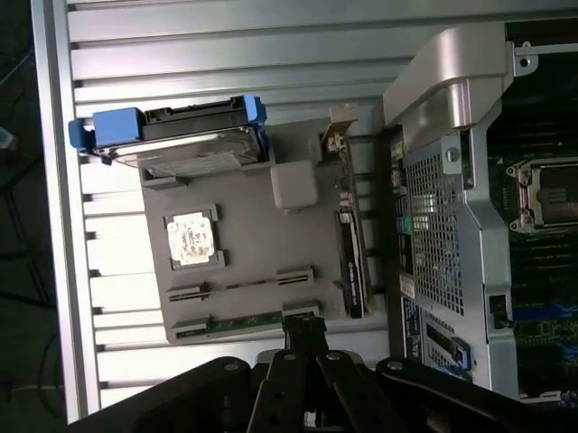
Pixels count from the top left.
Q: what is distance of the ram at column 239, row 321 to the camera
Answer in a sentence.
A: From the lens, the ram at column 239, row 321 is about 358 mm away.
Q: what is distance of the spot at column 431, row 231 to the camera
Answer in a sentence.
A: From the lens, the spot at column 431, row 231 is about 275 mm away.
Q: what is distance of the spot at column 118, row 373 to the camera
Answer in a sentence.
A: From the lens, the spot at column 118, row 373 is about 374 mm away.
Q: what is distance of the spot at column 166, row 253 to the camera
Answer in a sentence.
A: From the lens, the spot at column 166, row 253 is about 362 mm away.
Q: what is distance of the spot at column 215, row 272 to the camera
Answer in a sentence.
A: From the lens, the spot at column 215, row 272 is about 363 mm away.
Q: what is distance of the spot at column 249, row 244 to the camera
Answer in a sentence.
A: From the lens, the spot at column 249, row 244 is about 363 mm away.
